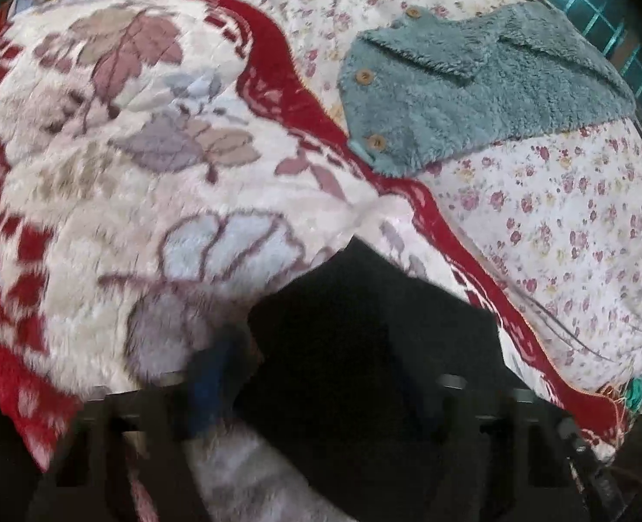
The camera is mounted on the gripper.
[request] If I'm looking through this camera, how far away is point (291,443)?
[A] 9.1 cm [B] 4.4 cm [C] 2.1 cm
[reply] [A] 9.1 cm
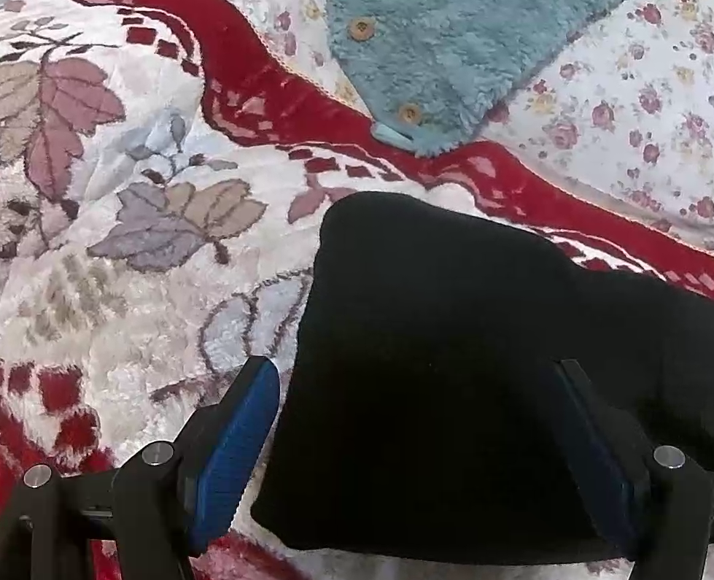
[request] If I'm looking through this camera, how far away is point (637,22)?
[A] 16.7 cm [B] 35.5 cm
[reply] [B] 35.5 cm
